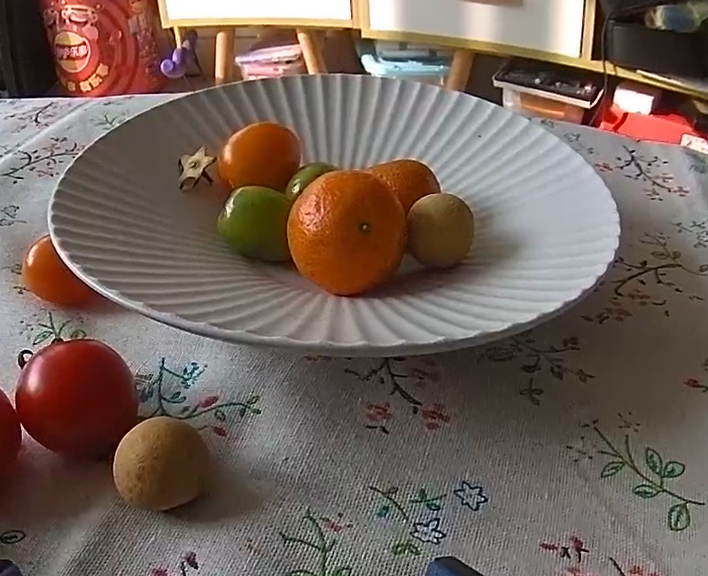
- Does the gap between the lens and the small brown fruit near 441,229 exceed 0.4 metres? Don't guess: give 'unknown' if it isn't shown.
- No.
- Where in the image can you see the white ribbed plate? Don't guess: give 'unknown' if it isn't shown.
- 538,272
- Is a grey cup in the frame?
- No.
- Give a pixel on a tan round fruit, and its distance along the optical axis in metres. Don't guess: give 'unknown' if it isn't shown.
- 161,464, 0.15 metres
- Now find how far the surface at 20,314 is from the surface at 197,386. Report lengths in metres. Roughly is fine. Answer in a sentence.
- From the surface at 197,386 to the surface at 20,314 it is 0.09 metres.
